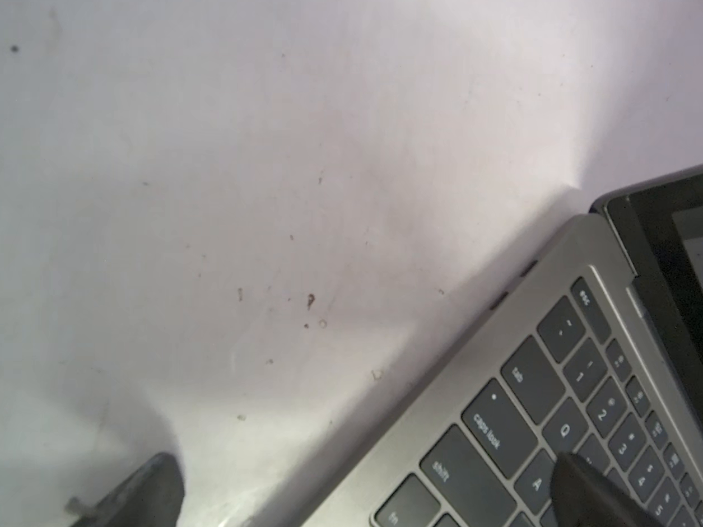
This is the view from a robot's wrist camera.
depth from camera for the spot at pixel (135, 490)
A: 222 millimetres B: 82 millimetres C: 135 millimetres
B: 82 millimetres
the camera and the spot at pixel (176, 236) more than 40 millimetres apart?
A: No B: Yes
B: Yes
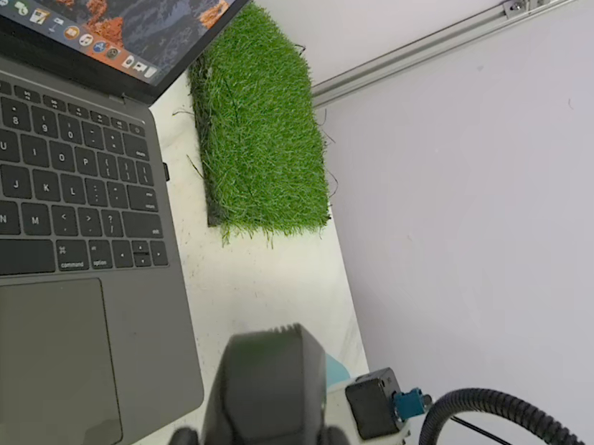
depth from camera for the spot at pixel (291, 145)
A: 297 millimetres B: 430 millimetres C: 624 millimetres
C: 624 millimetres
the camera and the spot at pixel (458, 82) more than 2000 millimetres apart?
A: Yes B: No
B: No
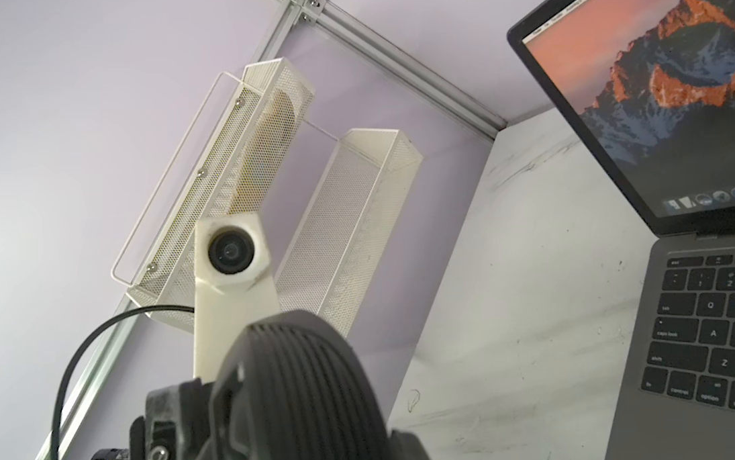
depth from camera for the spot at pixel (431, 424)
A: 1021 millimetres B: 587 millimetres
B: 587 millimetres
the camera and the spot at pixel (572, 1) more than 590 millimetres apart?
A: Yes B: No
B: No
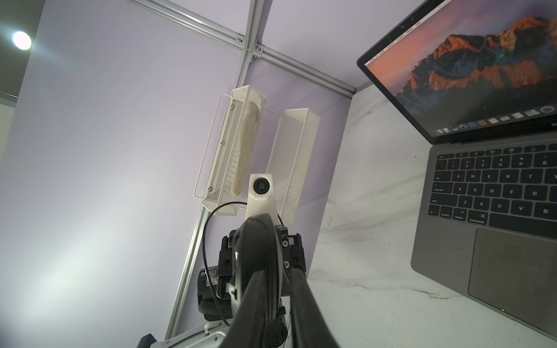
depth from camera for the spot at pixel (394, 232)
A: 185 millimetres B: 875 millimetres C: 402 millimetres
C: 402 millimetres
the camera and the spot at pixel (419, 20) more than 100 millimetres apart?
A: No B: Yes
B: Yes
